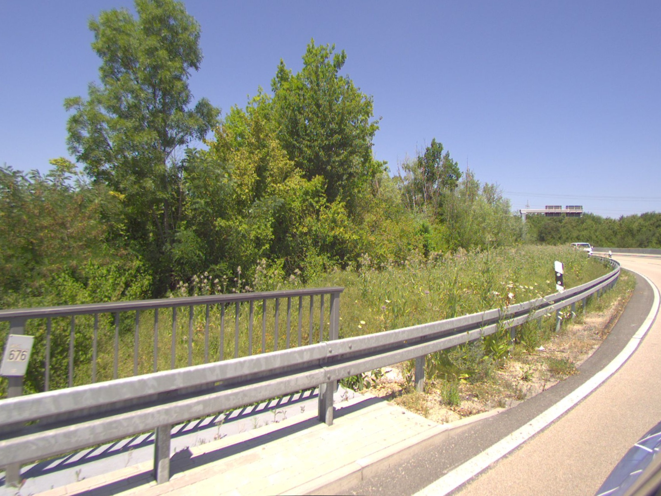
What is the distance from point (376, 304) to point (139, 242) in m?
7.95

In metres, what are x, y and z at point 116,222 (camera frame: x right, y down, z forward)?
(-6.28, -0.72, 11.87)

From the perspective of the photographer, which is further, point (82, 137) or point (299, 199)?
point (299, 199)

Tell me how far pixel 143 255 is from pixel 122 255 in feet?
1.56

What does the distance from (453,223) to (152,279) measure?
937 inches

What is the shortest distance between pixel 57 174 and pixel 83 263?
2.82 m

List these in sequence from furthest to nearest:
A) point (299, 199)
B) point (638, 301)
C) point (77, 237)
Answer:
1. point (299, 199)
2. point (638, 301)
3. point (77, 237)

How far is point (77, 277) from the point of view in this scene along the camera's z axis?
814 centimetres

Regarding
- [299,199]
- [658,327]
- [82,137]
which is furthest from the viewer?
[299,199]

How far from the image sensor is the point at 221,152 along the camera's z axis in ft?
42.0

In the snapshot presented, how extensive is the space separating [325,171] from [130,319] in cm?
1144

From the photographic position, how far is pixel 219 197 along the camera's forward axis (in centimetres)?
1090

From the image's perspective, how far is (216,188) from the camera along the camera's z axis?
11043mm

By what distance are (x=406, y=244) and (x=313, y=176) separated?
18.9 feet

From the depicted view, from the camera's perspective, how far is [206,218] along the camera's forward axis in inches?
423

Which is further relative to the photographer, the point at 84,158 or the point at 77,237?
the point at 77,237

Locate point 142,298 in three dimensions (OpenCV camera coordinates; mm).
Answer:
(-4539, 1162, 9779)

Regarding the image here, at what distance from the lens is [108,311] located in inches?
337

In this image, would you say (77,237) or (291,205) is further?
(291,205)

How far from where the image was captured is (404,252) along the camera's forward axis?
19.8 meters

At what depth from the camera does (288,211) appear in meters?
16.5

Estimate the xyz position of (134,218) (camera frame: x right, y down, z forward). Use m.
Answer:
(-5.88, -0.84, 12.14)

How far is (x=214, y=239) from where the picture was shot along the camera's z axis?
1236 centimetres
